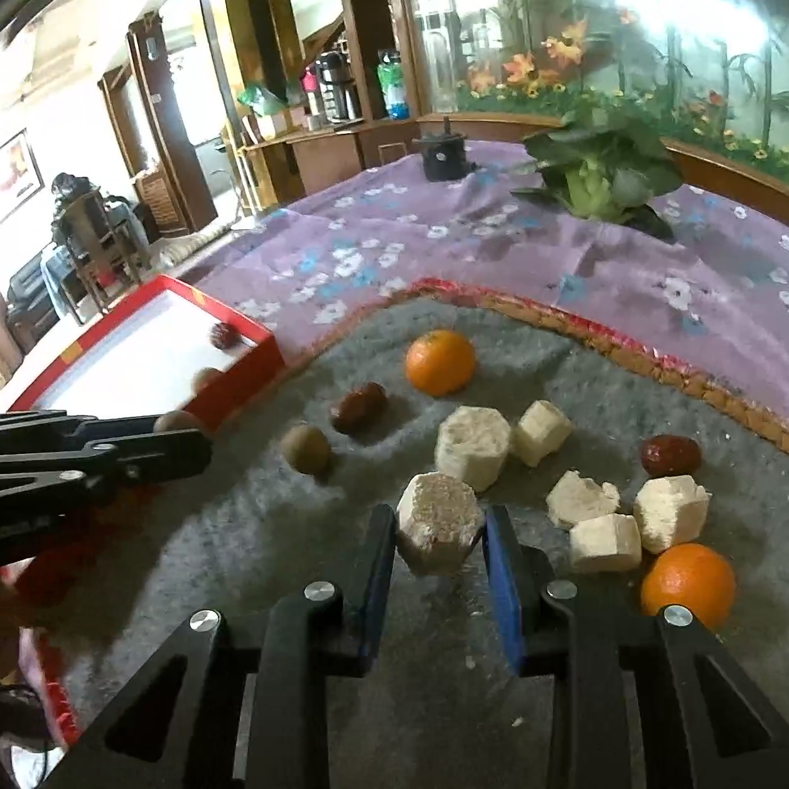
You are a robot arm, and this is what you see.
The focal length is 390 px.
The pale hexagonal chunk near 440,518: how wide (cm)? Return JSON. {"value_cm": 2.5}
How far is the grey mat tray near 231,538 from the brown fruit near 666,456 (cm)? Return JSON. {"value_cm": 18.9}
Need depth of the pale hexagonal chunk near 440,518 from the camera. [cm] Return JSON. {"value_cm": 10.7}
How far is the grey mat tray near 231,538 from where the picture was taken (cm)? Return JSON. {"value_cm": 14.9}
